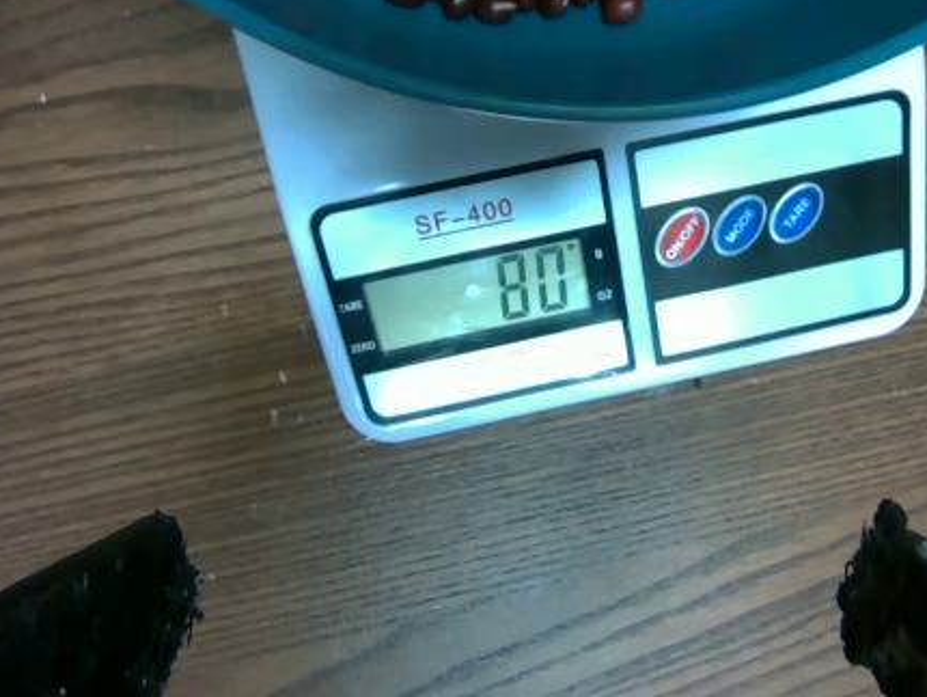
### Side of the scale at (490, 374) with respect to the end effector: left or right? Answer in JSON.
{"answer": "left"}

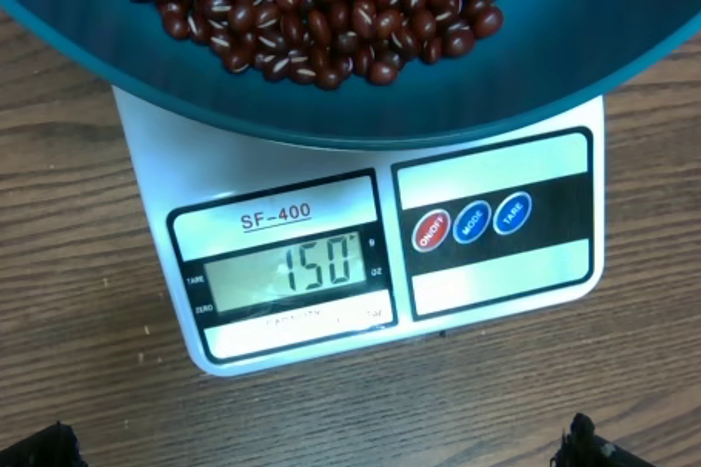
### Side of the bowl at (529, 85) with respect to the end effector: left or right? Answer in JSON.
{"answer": "right"}

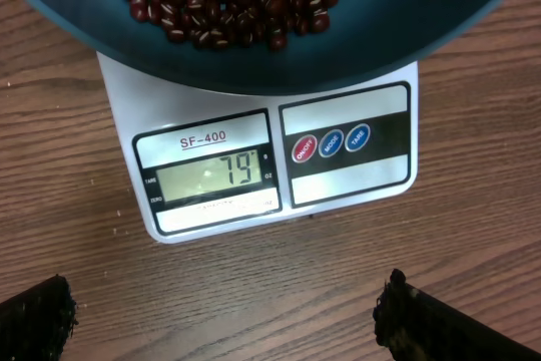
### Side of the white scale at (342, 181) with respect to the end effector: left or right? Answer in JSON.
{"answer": "right"}

